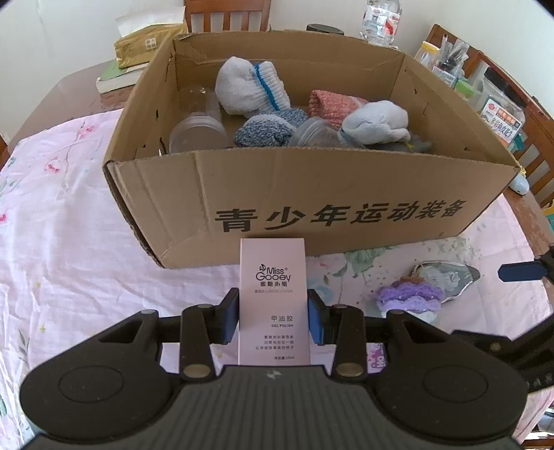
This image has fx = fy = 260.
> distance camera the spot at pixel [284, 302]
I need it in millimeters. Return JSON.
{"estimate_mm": 134}
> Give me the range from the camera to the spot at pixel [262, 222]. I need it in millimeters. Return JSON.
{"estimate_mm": 147}
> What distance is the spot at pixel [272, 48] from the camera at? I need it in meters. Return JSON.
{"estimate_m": 0.244}
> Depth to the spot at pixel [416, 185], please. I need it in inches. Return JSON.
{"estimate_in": 5.4}
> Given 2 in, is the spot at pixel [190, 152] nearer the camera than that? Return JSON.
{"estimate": false}
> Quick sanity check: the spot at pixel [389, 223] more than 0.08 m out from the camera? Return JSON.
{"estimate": true}
